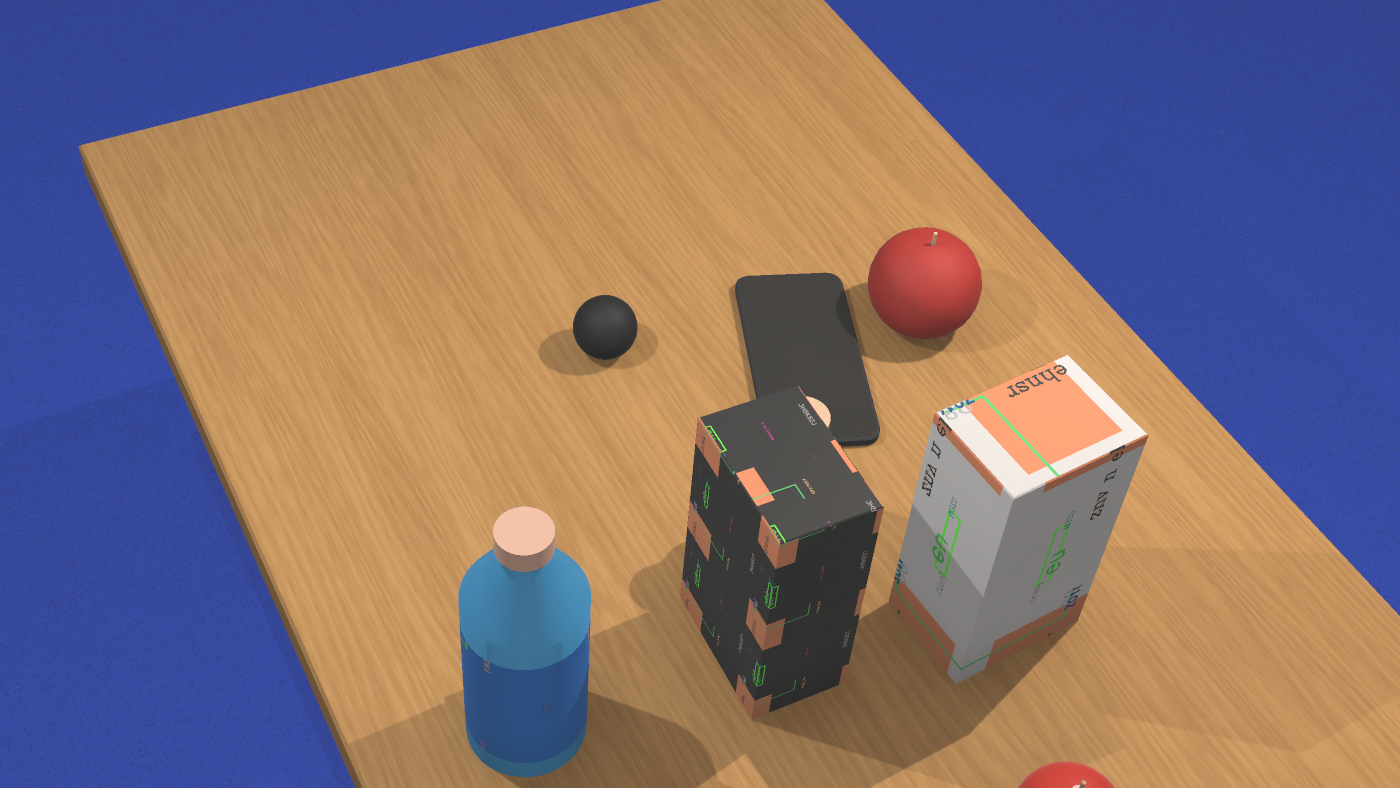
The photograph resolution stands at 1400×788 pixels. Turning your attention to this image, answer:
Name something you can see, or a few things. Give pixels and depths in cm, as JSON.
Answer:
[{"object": "ball", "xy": [605, 327], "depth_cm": 114.1}, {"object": "bottle", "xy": [525, 648], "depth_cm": 86.7}]

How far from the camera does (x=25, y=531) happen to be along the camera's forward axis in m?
2.163

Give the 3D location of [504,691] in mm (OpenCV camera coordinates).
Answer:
(-100, 151, 896)

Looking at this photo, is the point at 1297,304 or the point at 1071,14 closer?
the point at 1297,304

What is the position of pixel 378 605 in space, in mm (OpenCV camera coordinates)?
(-187, 123, 1026)

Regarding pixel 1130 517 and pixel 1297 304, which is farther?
pixel 1297 304

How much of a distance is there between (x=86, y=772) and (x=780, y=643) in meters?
1.268

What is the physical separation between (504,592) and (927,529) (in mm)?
253

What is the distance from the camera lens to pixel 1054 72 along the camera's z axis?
2945 mm

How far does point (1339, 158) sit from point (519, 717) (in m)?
2.297

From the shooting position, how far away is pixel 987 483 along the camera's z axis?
2.977ft

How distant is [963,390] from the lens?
1175 millimetres

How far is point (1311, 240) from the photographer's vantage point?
2696mm

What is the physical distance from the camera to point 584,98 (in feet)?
4.461

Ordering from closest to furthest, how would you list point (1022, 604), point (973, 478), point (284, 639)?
point (973, 478), point (1022, 604), point (284, 639)

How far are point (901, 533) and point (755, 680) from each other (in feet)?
0.562

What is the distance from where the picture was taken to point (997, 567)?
3.072 ft

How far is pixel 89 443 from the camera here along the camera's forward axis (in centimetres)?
226.5
